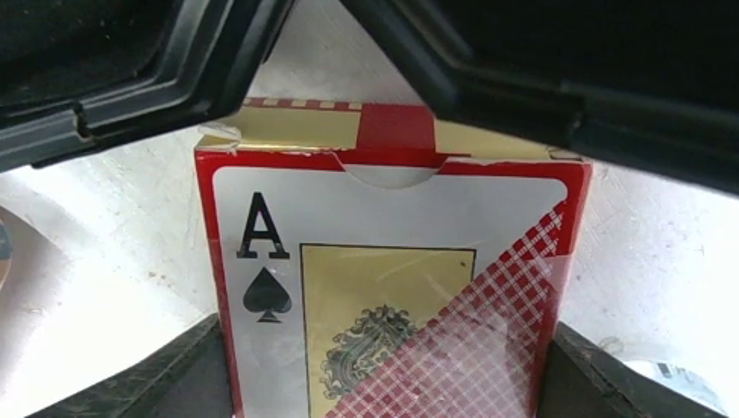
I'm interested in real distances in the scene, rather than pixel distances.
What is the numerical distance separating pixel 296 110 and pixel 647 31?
0.279 ft

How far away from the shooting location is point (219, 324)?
0.426ft

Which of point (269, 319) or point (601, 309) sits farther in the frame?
point (601, 309)

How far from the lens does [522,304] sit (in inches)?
4.78

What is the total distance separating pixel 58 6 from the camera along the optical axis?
0.083 metres

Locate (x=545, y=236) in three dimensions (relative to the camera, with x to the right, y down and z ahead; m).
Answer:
(0.031, 0.005, 0.114)

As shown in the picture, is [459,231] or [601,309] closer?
[459,231]

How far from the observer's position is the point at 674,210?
134mm

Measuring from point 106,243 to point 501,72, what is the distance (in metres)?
0.117

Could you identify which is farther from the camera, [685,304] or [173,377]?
[685,304]

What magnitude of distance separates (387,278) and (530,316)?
0.028 metres

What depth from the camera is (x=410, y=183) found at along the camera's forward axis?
0.361ft

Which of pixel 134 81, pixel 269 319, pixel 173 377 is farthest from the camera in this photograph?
pixel 269 319

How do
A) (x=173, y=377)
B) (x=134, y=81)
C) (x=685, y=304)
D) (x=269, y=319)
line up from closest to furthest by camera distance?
(x=134, y=81) < (x=173, y=377) < (x=269, y=319) < (x=685, y=304)

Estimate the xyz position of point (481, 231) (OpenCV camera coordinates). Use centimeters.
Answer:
(2.0, 0.4, 11.4)

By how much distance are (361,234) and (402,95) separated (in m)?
0.028

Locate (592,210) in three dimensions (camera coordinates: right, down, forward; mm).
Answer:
(46, 0, 135)

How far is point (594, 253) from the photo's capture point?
0.140 metres

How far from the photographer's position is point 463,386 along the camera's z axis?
132 mm

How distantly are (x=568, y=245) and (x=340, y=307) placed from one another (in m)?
0.043

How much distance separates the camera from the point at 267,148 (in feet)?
0.357

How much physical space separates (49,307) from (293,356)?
6.4 centimetres

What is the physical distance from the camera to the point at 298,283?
0.397ft
